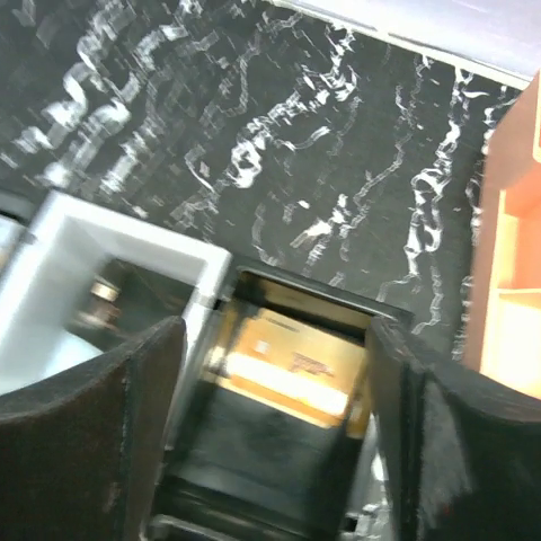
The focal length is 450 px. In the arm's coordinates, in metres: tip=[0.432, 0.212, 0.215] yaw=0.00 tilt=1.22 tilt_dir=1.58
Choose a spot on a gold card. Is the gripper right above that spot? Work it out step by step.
Gold card: at (284, 363)
Spot straight below the gripper: (287, 383)
Gap right in the image: about -0.002 m
Gap up in the image: about 0.014 m
Image right, in the arm's axes = (cos(yaw), sin(yaw)) = (cos(0.00), sin(0.00)) = (1.000, 0.000)
Image up, in the arm's axes = (-sin(yaw), cos(yaw)) = (0.000, 1.000)
Move = gap right * image right + gap up * image up = -0.002 * (1.000, 0.000) + 0.014 * (0.000, 1.000) = (-0.002, 0.014) m
Goal = tip + move = (0.432, 0.212) + (-0.002, 0.014) = (0.430, 0.226) m
Distance to move = sqrt((-0.002)^2 + 0.014^2) = 0.014 m
Lined up (within 0.02 m)? 0.014 < 0.02, so yes
